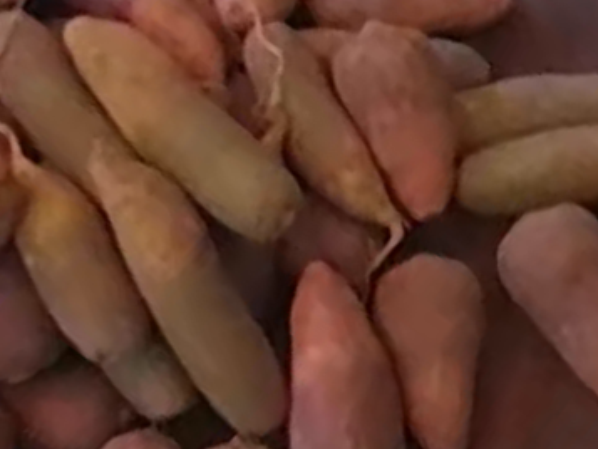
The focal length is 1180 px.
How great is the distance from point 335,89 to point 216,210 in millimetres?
144

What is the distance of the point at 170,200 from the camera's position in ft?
2.479

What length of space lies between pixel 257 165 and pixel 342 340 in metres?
0.132

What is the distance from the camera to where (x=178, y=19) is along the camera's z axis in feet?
2.878

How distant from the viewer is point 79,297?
0.751 m

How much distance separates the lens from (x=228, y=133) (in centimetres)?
77.1

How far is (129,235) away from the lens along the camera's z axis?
2.450 feet

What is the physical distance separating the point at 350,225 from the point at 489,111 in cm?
14.2

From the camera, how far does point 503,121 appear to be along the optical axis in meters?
0.862

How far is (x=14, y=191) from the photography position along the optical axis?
28.83 inches

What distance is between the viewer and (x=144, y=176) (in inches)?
29.54

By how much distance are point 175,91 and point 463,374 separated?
27.3 cm

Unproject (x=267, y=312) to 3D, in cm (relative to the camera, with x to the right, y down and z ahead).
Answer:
(-2.0, 5.8, 79.2)

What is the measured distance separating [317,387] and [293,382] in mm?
16

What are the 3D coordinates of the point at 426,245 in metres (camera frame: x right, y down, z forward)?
(0.089, 0.015, 0.827)

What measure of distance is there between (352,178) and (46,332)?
0.714 ft

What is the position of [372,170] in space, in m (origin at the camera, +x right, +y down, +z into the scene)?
(0.050, -0.037, 0.801)

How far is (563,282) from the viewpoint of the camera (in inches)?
31.00
